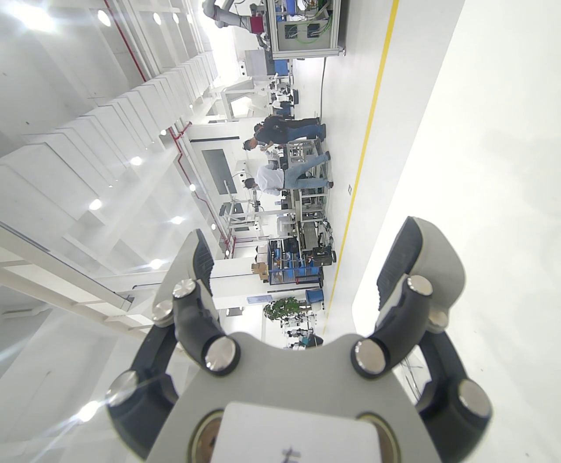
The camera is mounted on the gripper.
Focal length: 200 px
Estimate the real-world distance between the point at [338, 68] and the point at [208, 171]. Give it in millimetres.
around 4798 millimetres
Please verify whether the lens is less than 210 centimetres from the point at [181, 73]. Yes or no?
no
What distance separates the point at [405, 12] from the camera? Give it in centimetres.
around 135.3 centimetres
